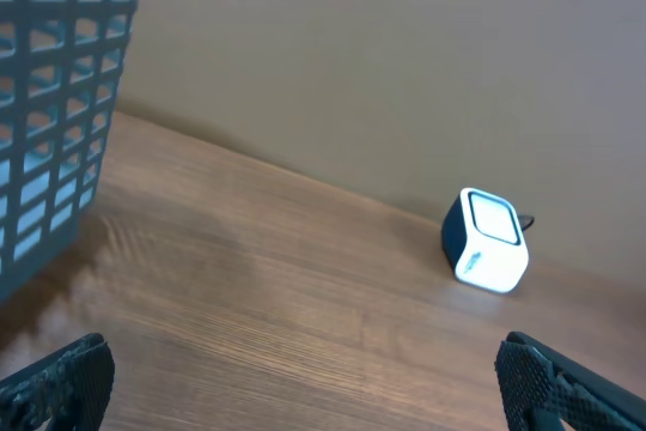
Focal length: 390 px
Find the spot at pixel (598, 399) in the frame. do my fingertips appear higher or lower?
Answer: higher
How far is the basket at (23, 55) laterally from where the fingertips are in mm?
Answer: left: 125 millimeters
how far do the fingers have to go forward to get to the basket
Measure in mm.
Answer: 112 millimeters
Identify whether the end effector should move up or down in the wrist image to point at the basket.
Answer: up
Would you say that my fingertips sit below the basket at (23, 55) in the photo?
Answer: yes
